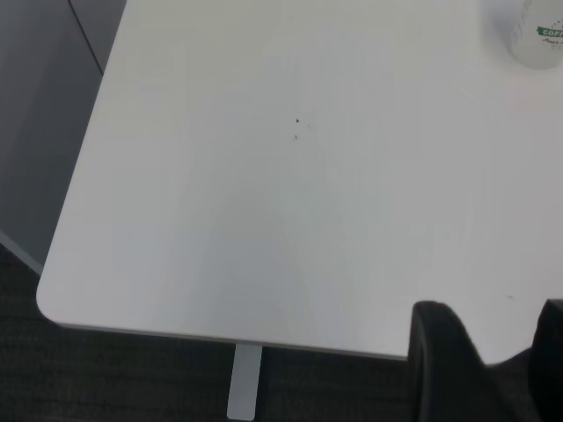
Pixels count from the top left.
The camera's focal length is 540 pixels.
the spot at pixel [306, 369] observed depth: 1315 millimetres
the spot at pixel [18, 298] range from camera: 1416 millimetres
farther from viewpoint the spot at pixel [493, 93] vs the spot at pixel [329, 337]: the spot at pixel [493, 93]
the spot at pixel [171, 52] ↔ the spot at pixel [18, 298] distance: 1062 millimetres
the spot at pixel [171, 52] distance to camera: 611 millimetres
